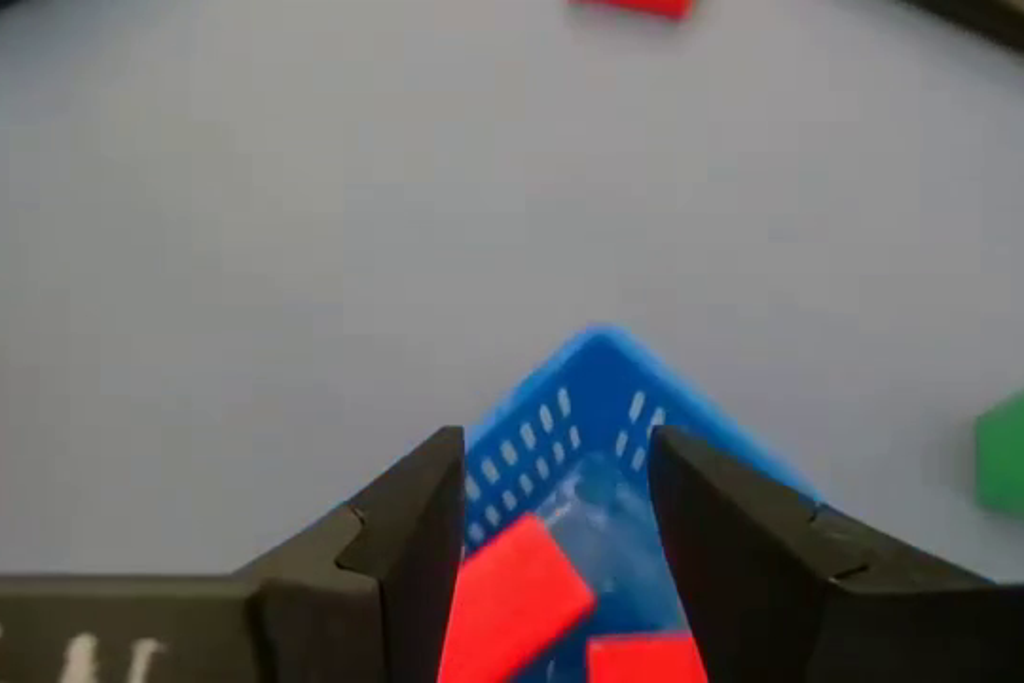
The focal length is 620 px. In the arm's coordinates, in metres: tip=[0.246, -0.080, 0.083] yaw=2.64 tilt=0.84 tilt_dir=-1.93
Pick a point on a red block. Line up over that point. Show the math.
Red block: pixel (522, 594)
Spot straight below the gripper: (576, 534)
Error right in the image ≈ -0.013 m
Error up in the image ≈ -0.021 m
Image right, in the arm's axes = (cos(yaw), sin(yaw)) = (cos(2.64), sin(2.64)) = (-0.877, 0.481)
Image up, in the arm's axes = (-sin(yaw), cos(yaw)) = (-0.481, -0.877)
Move = error right · image right + error up · image up = -0.013 · (-0.877, 0.481) + (-0.021) · (-0.481, -0.877) = (0.022, 0.012) m
Target = tip + move = (0.246, -0.080) + (0.022, 0.012) = (0.268, -0.068) m
Distance to move = √(0.022² + 0.012²) = 0.025 m
Lined up before the move (within 0.02 m)? 0.025 ≥ 0.02, so no
